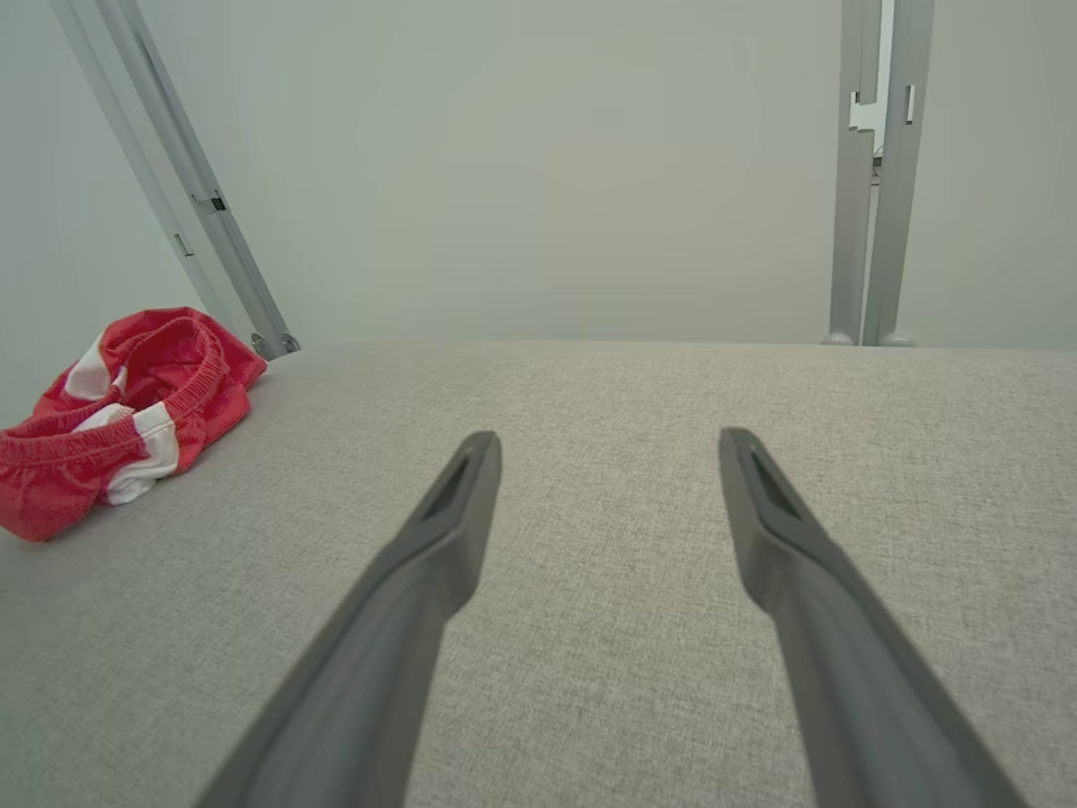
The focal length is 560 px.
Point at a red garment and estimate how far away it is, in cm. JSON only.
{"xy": [44, 480], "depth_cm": 32.8}
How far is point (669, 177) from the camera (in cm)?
65.2
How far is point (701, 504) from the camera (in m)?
0.263
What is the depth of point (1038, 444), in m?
0.262
